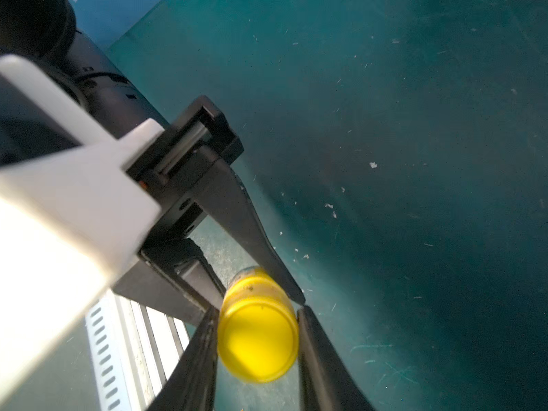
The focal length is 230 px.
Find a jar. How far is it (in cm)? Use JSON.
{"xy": [259, 343], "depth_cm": 8.6}
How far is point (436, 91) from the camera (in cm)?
24.0
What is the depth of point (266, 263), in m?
0.108
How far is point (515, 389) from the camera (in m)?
0.167
